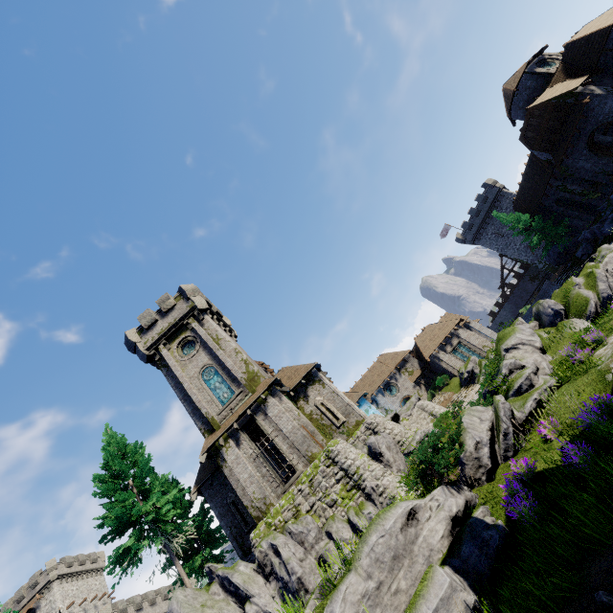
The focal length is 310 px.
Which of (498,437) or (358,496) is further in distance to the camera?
(358,496)

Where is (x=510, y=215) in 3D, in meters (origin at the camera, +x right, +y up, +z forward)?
(24.75, 10.95, 37.09)

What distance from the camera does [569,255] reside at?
34.5 meters

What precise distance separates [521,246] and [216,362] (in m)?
54.5

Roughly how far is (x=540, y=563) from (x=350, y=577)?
149 inches

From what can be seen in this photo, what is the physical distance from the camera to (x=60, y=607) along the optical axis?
157ft

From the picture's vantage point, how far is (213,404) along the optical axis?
22.5 meters

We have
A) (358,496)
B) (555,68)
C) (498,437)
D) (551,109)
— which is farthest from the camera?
(555,68)

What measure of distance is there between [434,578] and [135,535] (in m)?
18.3

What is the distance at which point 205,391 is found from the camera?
2333 centimetres

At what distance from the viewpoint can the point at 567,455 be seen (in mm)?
8242

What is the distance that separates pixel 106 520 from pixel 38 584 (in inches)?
2163

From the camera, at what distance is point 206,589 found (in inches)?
628

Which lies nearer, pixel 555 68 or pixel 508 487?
pixel 508 487

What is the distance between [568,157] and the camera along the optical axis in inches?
1081

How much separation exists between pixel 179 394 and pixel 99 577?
199ft

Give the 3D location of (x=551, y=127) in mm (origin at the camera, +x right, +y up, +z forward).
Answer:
(22032, 16082, 27594)

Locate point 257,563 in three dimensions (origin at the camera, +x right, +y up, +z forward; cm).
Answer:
(-251, -1307, 1558)

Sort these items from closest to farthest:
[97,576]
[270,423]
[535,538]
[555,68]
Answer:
1. [535,538]
2. [270,423]
3. [555,68]
4. [97,576]

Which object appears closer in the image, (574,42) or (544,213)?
(574,42)

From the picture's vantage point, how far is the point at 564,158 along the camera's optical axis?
2845cm

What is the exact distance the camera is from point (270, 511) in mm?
17500

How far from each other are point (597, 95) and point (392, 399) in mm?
34327
